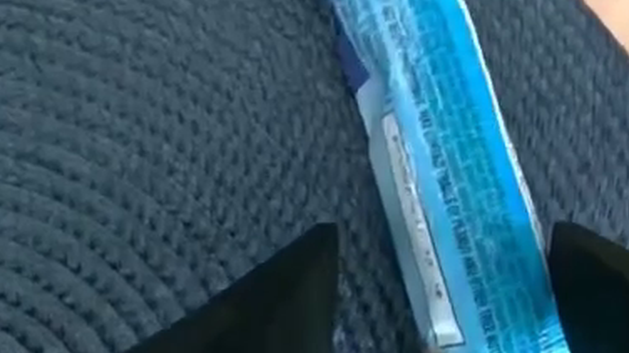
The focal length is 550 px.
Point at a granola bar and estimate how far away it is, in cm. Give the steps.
Position in the image: (434, 233)
Opposite edges: (381, 193), (513, 153)
Apparent size = √((513 - 381)² + (193 - 153)²) = 138 px
Real size ≈ 2.5 cm
Distance from the camera = focal length · real size / apparent size = 550 · 2.5 / 138 = 10.0 cm
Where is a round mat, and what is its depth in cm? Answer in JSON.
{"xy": [69, 149], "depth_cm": 11.3}
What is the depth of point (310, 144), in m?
0.121
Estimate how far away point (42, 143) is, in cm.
11.3
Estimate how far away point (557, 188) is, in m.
0.127
